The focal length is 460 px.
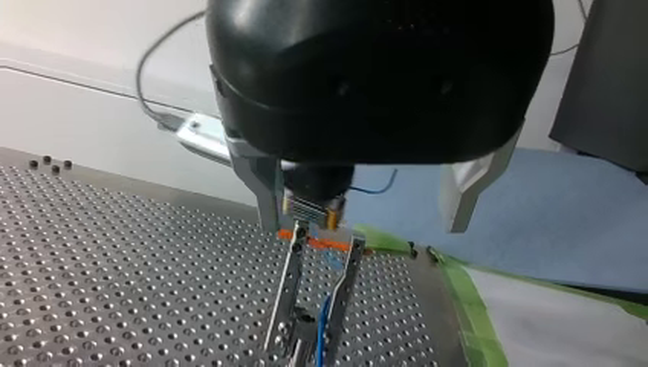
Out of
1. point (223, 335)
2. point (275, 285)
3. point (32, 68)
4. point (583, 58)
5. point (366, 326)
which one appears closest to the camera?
point (223, 335)

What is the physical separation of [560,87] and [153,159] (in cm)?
107.8

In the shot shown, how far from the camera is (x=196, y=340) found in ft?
1.213

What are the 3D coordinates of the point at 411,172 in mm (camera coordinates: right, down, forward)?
(173, -54, 971)

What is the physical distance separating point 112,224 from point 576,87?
116.6cm

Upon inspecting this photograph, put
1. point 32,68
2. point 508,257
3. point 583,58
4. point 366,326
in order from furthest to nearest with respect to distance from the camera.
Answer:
point 583,58, point 32,68, point 508,257, point 366,326

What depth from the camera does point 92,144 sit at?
3.675 feet

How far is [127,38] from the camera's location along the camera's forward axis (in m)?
1.212

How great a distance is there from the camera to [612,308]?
2.174ft

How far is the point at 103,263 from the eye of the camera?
0.439m

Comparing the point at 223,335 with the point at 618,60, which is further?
the point at 618,60

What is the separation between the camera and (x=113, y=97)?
1.086 m

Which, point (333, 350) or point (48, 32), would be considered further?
point (48, 32)

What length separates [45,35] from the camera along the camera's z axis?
1203 millimetres

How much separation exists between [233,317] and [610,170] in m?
0.999

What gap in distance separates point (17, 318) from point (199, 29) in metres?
1.032

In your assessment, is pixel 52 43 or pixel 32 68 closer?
pixel 32 68

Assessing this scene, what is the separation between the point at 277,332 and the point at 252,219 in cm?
43.2

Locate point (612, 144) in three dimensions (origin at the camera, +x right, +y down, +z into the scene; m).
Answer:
(0.671, -0.127, 1.107)

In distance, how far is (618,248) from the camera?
2.620ft

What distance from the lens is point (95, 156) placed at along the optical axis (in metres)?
1.129

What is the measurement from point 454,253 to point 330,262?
0.839ft

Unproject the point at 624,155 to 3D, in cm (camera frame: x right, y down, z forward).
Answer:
(68.2, -9.9, 107.7)
